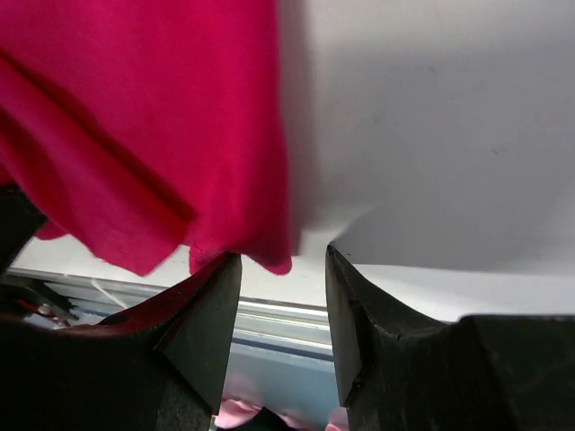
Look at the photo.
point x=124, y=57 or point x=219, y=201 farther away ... Point x=219, y=201
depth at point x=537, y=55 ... 0.070 metres
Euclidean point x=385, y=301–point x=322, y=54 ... 0.063 metres
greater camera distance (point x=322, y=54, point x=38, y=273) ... Point x=38, y=273
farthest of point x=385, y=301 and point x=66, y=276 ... Point x=66, y=276
